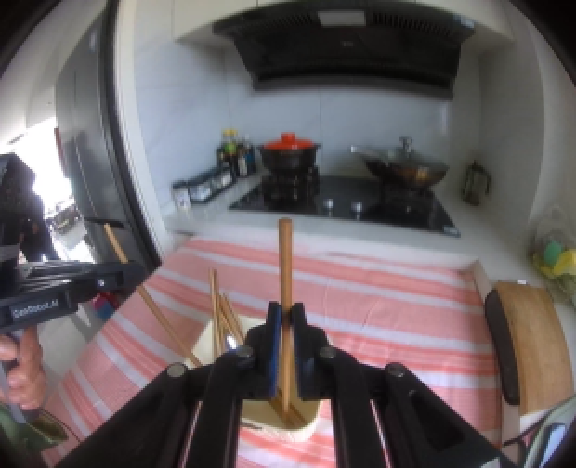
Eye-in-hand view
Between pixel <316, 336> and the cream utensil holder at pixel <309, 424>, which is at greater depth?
cream utensil holder at pixel <309, 424>
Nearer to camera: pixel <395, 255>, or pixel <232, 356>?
pixel <232, 356>
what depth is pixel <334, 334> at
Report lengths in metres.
0.377
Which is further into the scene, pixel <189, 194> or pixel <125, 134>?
pixel <189, 194>
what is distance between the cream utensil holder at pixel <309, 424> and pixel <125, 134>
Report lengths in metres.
0.839
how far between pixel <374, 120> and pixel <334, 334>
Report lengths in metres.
0.905
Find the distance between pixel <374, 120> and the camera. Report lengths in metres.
0.810
